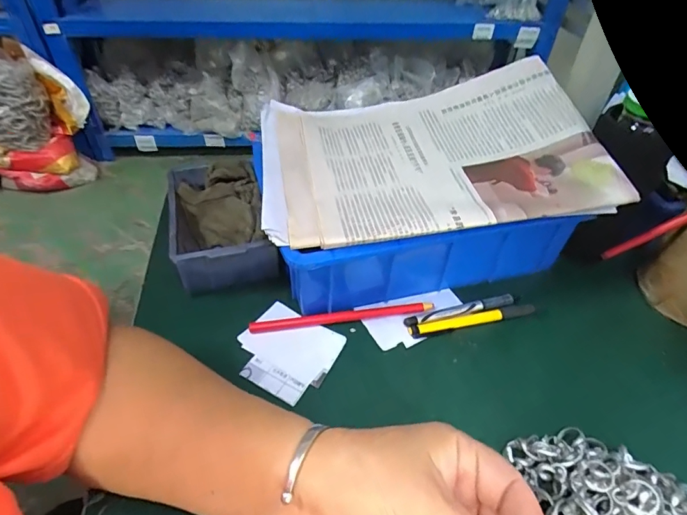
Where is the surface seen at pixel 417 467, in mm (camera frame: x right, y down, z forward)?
(33, 95, 188)

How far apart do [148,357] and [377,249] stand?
179mm

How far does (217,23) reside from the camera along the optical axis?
7.502 ft

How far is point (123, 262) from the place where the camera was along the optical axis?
170.8 cm

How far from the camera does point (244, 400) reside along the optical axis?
9.64 inches

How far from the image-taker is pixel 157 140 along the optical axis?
228.3cm

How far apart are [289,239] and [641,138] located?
31.4 cm

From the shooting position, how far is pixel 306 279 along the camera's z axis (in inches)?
14.33

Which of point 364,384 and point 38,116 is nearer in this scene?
point 364,384

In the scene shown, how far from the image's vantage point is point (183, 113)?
2282 millimetres

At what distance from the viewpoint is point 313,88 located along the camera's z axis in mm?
1887

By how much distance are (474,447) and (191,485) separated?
151 millimetres

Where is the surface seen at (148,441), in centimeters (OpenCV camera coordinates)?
(-10.7, 10.1, 23.0)

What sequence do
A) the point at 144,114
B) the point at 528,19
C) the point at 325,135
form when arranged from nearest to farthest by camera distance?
the point at 325,135
the point at 528,19
the point at 144,114

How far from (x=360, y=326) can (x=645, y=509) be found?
0.229 metres

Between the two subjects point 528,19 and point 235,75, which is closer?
point 528,19

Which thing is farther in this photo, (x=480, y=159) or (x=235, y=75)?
(x=235, y=75)

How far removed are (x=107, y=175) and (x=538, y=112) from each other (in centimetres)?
230.5

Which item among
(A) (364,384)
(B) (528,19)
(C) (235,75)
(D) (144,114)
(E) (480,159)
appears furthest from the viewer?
(D) (144,114)

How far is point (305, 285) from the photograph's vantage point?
370mm

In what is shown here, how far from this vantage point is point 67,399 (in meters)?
0.211

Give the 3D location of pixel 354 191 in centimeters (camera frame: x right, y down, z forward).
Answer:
(1.0, -5.8, 36.7)

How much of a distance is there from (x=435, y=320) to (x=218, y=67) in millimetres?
2192
